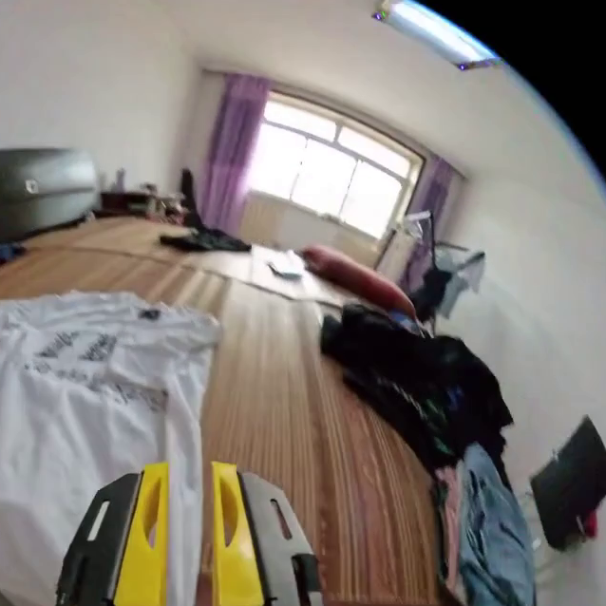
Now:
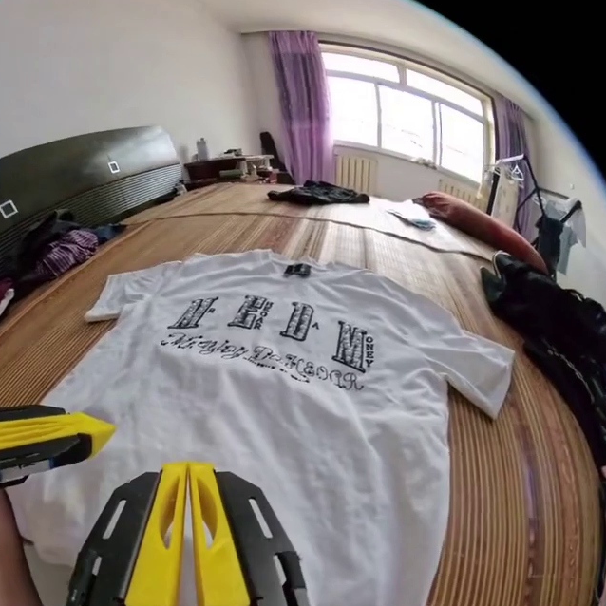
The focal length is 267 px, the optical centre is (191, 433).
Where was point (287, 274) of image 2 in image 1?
[140, 317]
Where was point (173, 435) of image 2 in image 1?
[21, 439]
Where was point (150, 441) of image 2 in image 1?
[4, 441]
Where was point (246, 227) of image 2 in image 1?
[125, 269]
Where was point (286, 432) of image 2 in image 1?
[100, 439]
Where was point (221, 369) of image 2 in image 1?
[63, 392]
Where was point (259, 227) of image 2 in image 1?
[136, 270]
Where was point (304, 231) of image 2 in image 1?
[173, 277]
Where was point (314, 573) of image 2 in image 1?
hidden
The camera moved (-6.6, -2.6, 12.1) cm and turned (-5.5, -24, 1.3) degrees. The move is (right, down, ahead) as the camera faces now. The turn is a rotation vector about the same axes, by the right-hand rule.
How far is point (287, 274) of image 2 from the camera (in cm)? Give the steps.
Same point in image 1: (140, 317)
Lens distortion: too large to triangulate
Depth ≈ 43.4 cm
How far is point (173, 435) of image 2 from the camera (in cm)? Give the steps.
Same point in image 1: (21, 439)
Lens distortion: too large to triangulate
Depth ≈ 28.3 cm
